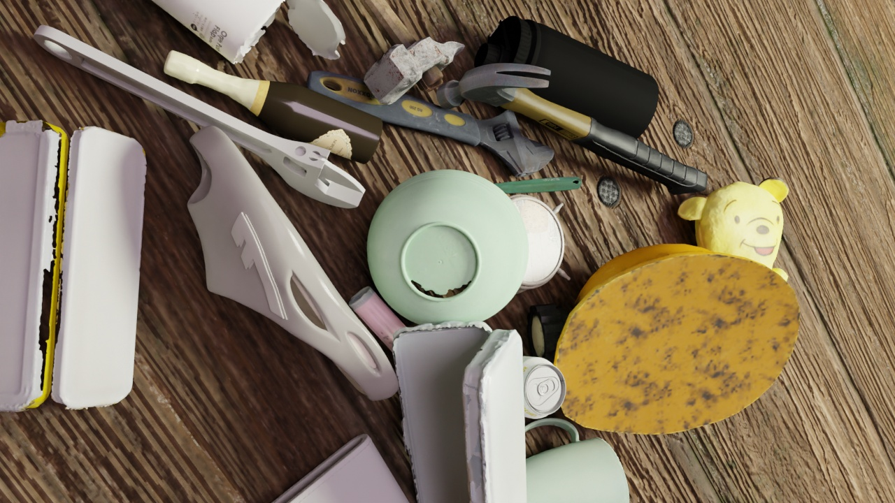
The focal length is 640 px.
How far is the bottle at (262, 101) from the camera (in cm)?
55.7
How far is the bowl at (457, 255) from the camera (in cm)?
56.3
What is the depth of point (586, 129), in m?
0.654
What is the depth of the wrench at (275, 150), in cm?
52.7
